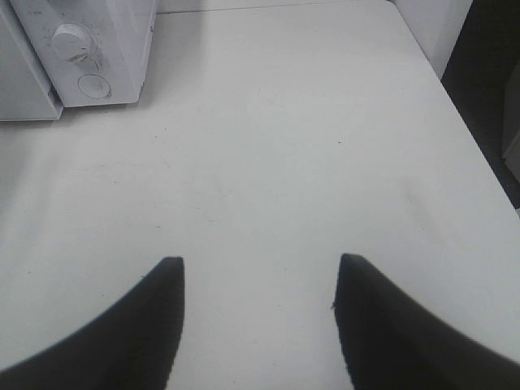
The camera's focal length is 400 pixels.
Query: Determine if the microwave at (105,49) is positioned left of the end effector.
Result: yep
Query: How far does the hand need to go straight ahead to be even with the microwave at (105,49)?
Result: 37.6 centimeters forward.
